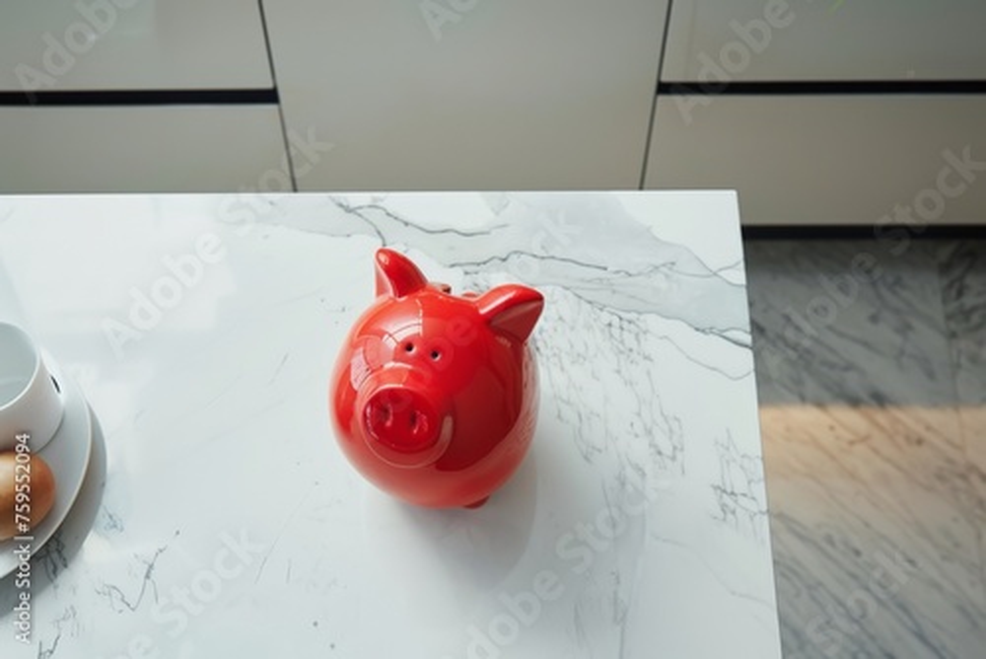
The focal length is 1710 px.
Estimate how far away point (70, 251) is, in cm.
127.0
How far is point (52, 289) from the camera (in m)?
1.252
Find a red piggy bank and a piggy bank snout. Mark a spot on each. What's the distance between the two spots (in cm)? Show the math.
Red piggy bank: at (436, 387), depth ≈ 103.4 cm
Piggy bank snout: at (405, 425), depth ≈ 103.0 cm
Difference across the image ≈ 2.9 cm
Depth difference = 103.4 - 103.0 = 0.4 cm
Total distance = sqrt(difference across the image^2 + depth difference^2) = sqrt(2.9^2 + 0.4^2) = 2.9 cm
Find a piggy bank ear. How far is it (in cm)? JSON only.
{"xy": [511, 308], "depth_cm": 106.2}
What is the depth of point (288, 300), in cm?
124.5
